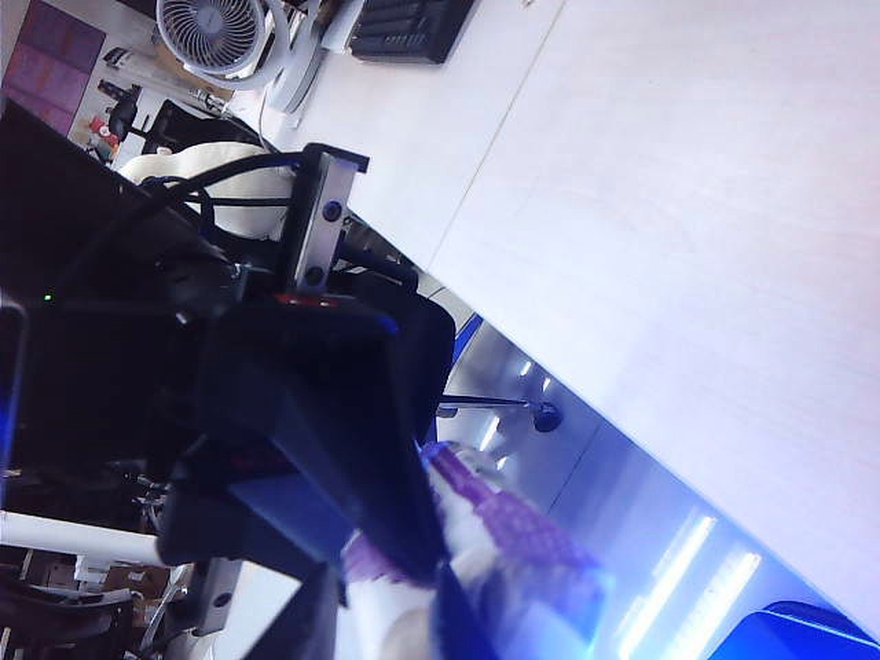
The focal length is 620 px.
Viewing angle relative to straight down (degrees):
61°
